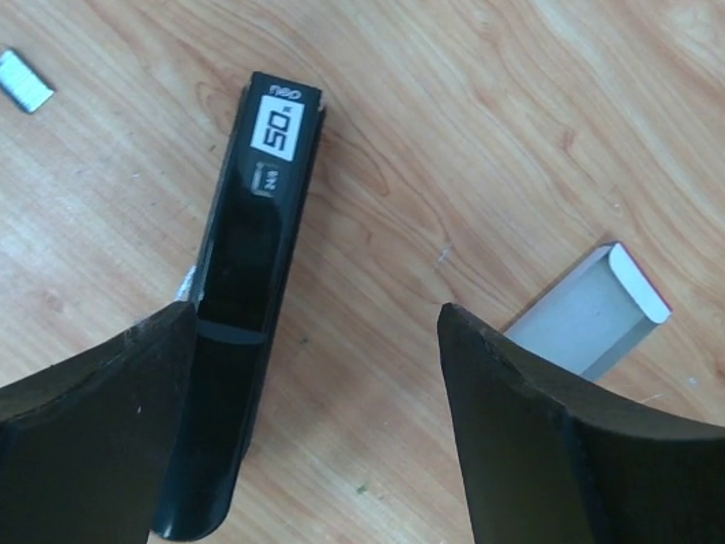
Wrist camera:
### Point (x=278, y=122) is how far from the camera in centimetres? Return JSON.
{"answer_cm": 16.5}

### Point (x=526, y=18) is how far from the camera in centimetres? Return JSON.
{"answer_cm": 20.9}

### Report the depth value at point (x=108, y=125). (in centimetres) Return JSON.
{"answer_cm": 19.2}

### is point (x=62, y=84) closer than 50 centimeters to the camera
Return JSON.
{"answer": true}

